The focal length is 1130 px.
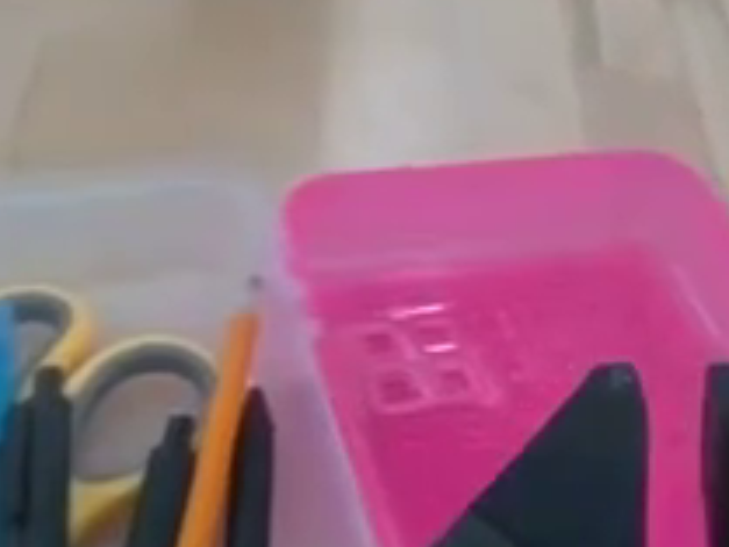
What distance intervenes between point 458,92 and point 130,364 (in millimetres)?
178

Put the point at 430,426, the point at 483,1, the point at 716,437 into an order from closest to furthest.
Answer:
1. the point at 716,437
2. the point at 430,426
3. the point at 483,1

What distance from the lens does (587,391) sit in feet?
0.325

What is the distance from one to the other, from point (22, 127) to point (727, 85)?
0.862 ft

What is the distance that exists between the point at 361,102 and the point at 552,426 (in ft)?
1.061

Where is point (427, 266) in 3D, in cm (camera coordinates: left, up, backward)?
(-2.0, 0.2, -34.2)

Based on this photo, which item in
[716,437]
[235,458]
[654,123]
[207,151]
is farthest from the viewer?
[654,123]

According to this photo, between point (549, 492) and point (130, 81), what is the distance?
339mm

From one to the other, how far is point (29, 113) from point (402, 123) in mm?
118

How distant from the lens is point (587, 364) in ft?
1.068

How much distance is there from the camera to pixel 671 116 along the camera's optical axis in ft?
1.399

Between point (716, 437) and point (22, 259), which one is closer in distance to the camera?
point (716, 437)

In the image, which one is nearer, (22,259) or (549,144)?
(22,259)

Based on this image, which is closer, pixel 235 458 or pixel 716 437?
pixel 716 437

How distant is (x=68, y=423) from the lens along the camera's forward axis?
0.276 m

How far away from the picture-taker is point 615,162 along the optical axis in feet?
1.146

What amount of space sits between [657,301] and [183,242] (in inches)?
5.59

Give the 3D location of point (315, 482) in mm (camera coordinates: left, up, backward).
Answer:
(10, -47, -267)

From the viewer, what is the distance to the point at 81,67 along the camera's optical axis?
39.7 centimetres

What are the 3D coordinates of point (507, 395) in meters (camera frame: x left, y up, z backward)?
(-0.040, -0.034, -0.315)

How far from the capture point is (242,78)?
0.405 metres

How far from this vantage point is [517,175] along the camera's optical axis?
1.121ft

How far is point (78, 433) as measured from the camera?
0.280m
